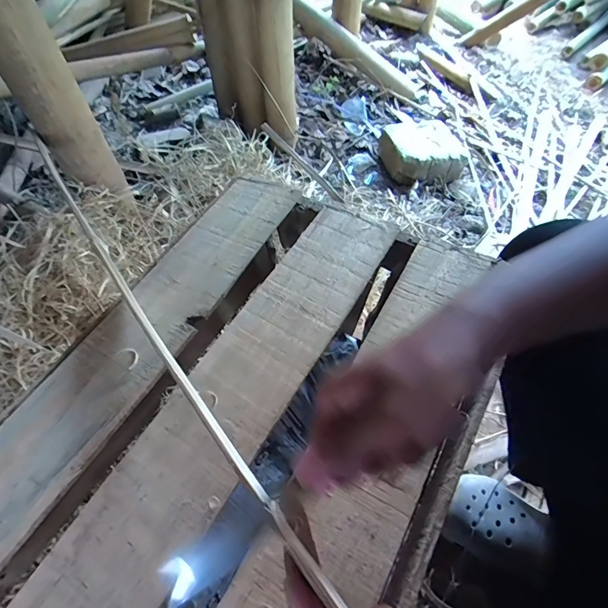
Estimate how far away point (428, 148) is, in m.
1.135
